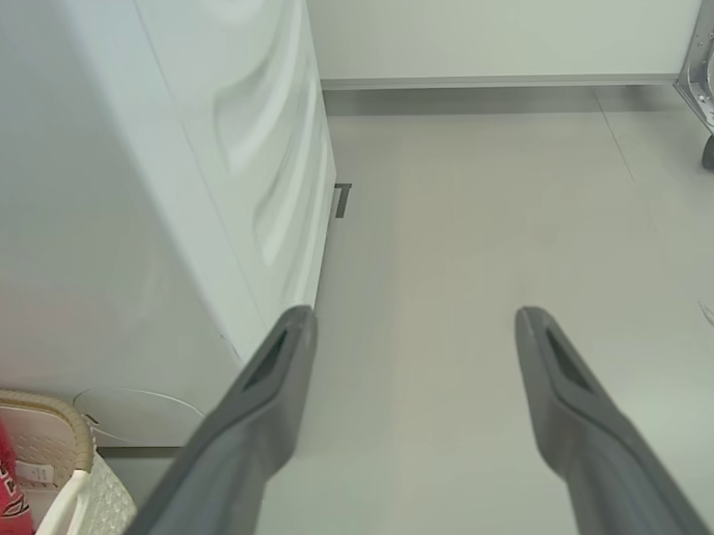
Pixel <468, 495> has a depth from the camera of 44.7cm.
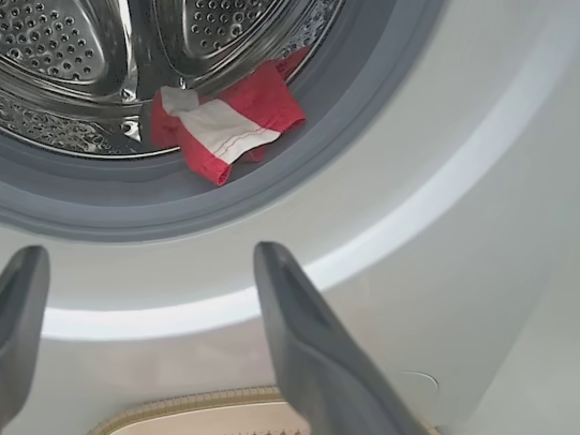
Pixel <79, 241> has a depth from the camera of 32.9cm.
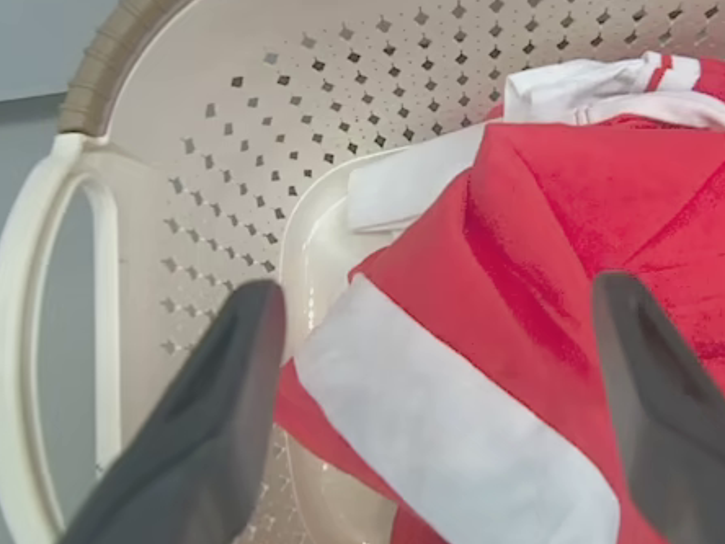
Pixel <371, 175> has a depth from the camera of 30.0cm.
